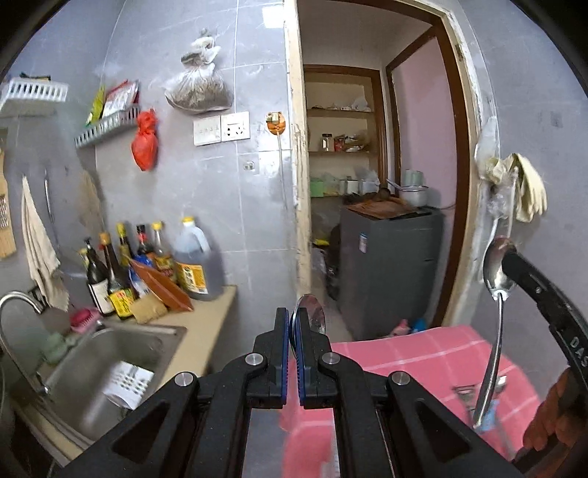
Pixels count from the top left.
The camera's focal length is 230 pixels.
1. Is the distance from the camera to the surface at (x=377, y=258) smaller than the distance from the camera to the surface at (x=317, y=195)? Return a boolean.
True
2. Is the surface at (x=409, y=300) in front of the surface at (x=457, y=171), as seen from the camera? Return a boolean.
False
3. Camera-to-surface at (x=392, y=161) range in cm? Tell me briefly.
The camera is 166.1 cm from the surface at (x=392, y=161).
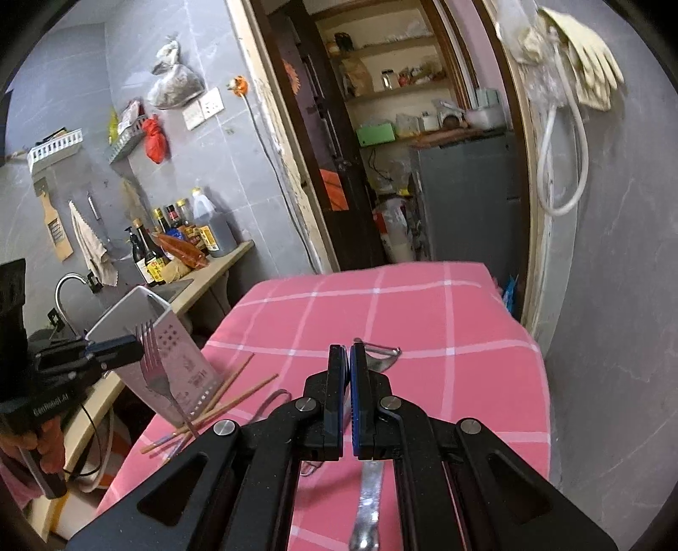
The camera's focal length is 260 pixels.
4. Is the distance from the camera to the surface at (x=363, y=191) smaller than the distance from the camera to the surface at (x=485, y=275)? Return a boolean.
False
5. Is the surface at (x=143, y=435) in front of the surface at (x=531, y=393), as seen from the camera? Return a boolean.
False
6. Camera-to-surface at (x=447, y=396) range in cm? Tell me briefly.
The camera is 21.4 cm from the surface at (x=447, y=396).
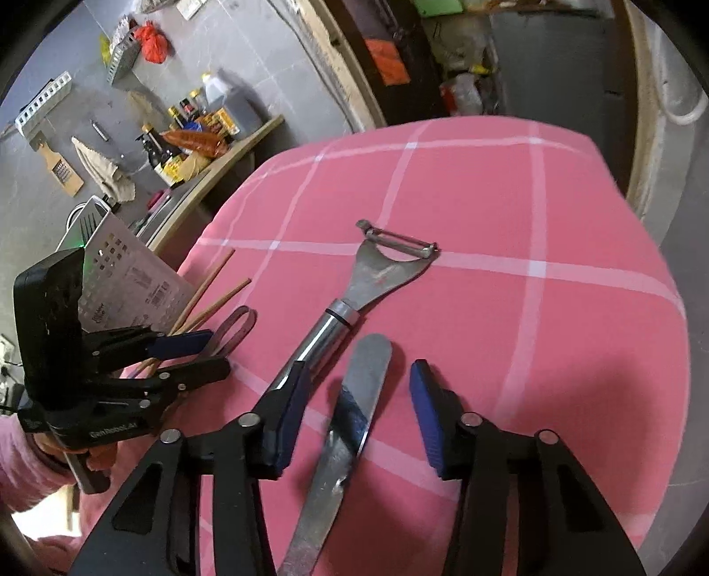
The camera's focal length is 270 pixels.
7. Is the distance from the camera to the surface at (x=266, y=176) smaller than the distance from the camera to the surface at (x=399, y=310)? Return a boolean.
False
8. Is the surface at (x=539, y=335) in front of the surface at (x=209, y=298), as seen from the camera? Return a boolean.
True
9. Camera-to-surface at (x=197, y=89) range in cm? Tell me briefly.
The camera is 56.4 cm from the surface at (x=197, y=89).
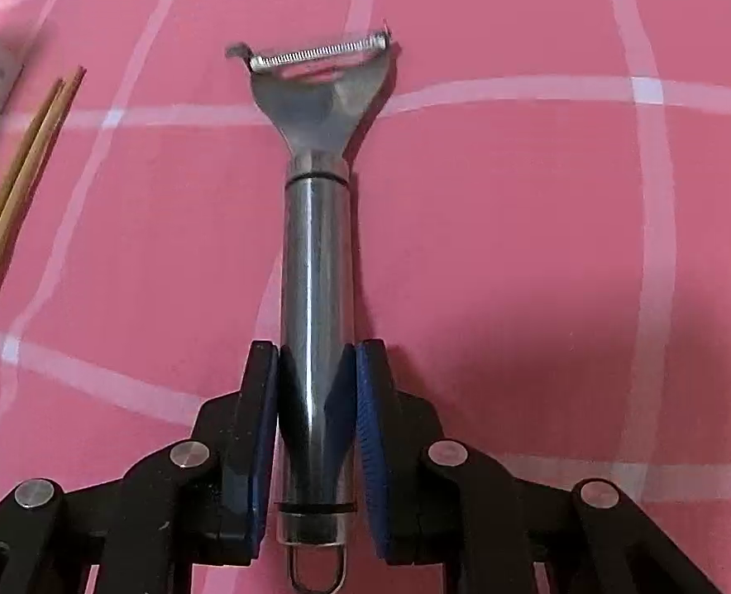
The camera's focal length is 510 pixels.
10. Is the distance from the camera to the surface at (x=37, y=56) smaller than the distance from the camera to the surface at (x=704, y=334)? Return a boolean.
False
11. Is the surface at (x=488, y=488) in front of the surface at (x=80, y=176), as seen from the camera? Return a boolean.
True
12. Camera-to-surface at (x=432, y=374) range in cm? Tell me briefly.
The camera is 12.7 cm from the surface at (x=432, y=374).
